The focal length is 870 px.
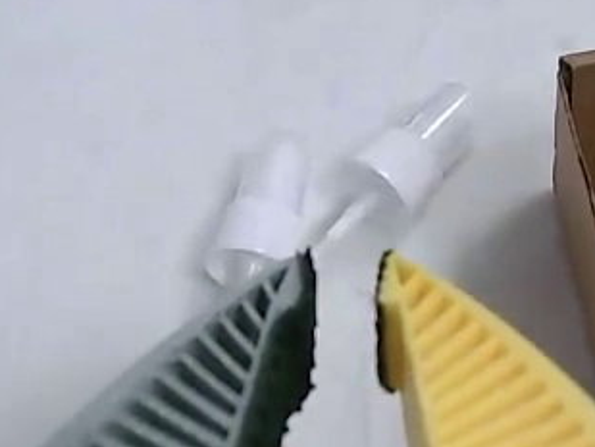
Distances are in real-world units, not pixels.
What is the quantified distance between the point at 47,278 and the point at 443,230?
0.114 metres

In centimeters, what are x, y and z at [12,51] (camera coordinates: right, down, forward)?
(-10.3, -6.3, 32.3)

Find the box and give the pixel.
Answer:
(592,162)

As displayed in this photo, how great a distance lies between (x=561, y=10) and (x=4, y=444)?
0.701ft

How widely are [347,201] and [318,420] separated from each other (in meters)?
0.066

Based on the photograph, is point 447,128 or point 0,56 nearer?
point 447,128

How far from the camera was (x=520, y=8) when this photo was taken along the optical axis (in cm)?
29.1

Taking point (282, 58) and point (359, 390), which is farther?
point (282, 58)

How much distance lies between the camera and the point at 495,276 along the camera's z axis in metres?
0.232

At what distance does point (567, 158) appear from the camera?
0.209 meters

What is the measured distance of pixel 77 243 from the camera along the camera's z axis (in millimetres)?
265

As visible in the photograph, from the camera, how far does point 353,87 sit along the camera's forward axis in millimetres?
282

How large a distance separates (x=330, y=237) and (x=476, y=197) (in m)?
0.044

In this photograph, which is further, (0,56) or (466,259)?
(0,56)

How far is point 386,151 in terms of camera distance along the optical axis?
0.246 metres

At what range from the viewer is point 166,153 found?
0.280m

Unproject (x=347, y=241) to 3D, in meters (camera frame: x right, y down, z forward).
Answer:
(0.014, 0.005, 0.247)

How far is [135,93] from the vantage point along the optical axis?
0.299 meters
